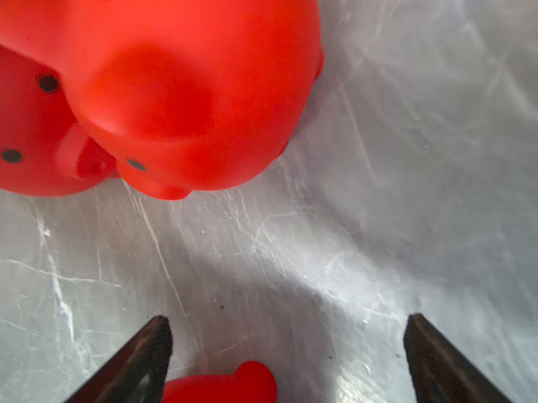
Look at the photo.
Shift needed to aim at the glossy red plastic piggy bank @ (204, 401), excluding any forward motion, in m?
Go 0.039 metres left and 0.055 metres down.
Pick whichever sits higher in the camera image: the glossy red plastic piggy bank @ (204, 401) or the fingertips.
The fingertips are higher in the camera image.
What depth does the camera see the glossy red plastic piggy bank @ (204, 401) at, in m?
Depth: 0.126 metres.
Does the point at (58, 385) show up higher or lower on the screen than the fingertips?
The point at (58, 385) is lower in the photo.
